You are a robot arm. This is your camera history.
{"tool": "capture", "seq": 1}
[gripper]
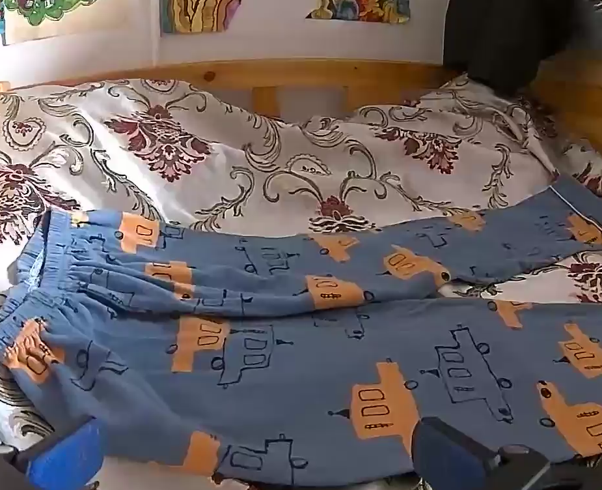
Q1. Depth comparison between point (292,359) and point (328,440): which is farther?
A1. Point (292,359).

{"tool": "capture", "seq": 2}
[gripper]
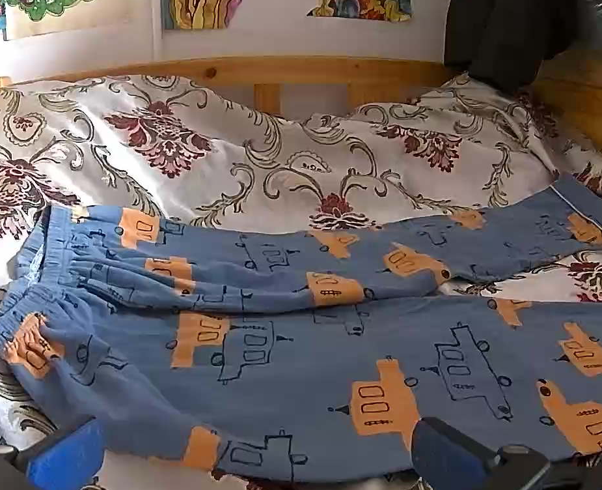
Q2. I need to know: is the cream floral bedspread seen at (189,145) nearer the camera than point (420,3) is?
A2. Yep.

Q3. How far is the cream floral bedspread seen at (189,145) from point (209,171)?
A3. 4.9cm.

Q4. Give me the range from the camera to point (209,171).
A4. 59.8cm.

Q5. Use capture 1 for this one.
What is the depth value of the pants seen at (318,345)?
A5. 34.0cm.

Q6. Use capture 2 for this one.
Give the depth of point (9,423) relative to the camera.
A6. 21.7cm.

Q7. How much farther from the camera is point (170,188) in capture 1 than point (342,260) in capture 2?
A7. 10.0cm.

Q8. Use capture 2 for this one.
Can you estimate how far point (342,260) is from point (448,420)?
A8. 23.4cm.

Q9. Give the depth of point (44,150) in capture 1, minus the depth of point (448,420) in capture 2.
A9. 26.3cm.

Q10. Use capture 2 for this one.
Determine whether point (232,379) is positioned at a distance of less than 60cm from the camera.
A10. Yep.

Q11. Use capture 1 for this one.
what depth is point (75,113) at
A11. 58.4cm.

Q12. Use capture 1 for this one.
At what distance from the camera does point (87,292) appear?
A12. 34.6cm.

